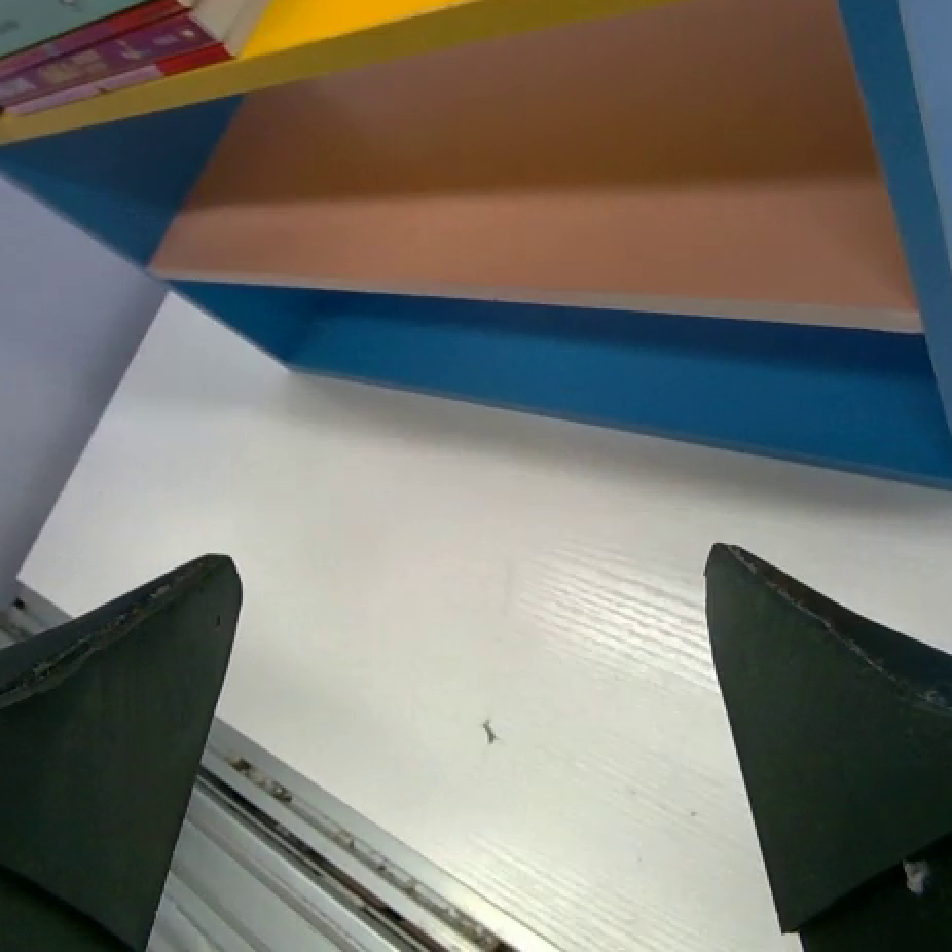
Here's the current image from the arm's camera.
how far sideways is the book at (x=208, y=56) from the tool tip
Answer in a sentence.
With respect to the gripper tips, the lateral displacement of the book at (x=208, y=56) is 89 millimeters left.
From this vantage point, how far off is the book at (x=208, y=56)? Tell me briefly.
The depth of the book at (x=208, y=56) is 266 millimeters.
